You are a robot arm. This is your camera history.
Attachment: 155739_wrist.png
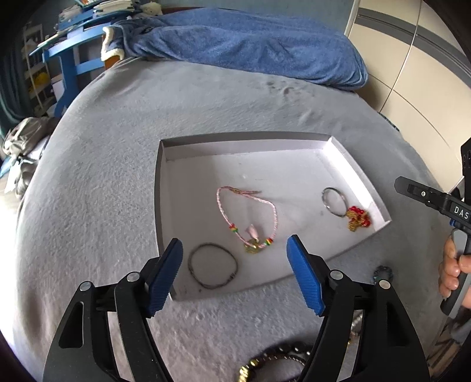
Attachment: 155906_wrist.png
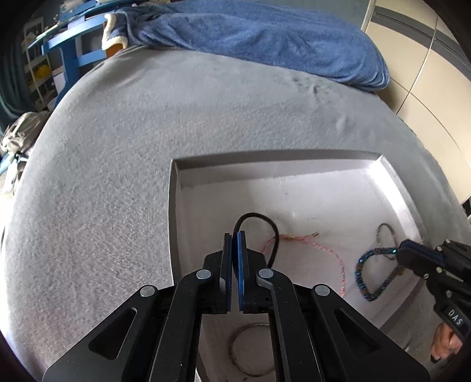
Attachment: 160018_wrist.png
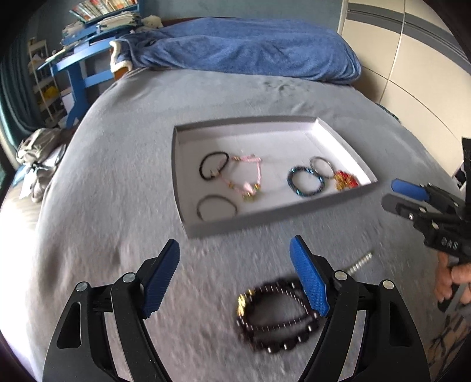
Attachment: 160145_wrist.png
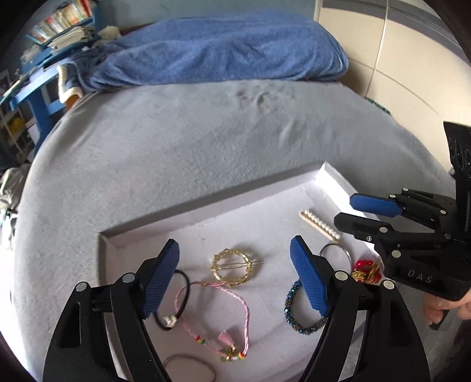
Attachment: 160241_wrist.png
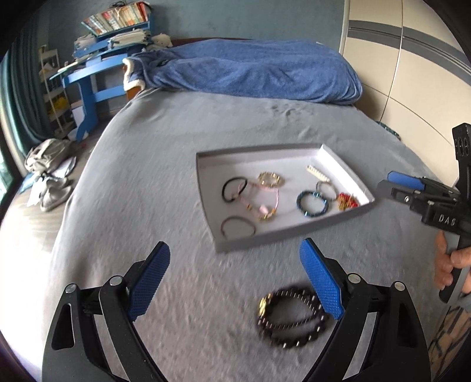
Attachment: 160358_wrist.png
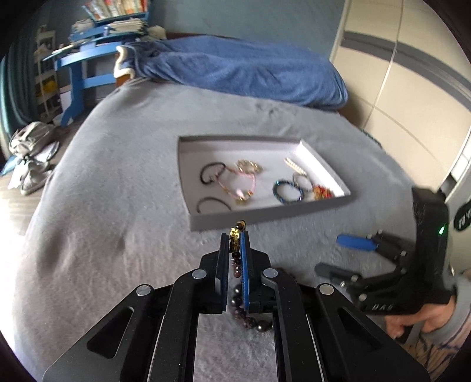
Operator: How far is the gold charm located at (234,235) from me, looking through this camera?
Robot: ~4.8 in
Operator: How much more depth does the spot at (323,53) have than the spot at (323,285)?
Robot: ~52.6 in
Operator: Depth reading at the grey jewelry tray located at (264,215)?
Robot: ~9.5 in
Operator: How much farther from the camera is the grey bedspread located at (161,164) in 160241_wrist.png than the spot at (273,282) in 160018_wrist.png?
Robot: 7.1 in
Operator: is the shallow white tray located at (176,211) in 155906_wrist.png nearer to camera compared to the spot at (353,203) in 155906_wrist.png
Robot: yes
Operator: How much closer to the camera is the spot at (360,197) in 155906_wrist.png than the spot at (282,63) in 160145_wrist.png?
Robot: 17.0 in
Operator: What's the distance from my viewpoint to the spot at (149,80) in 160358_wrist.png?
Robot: ~27.4 in
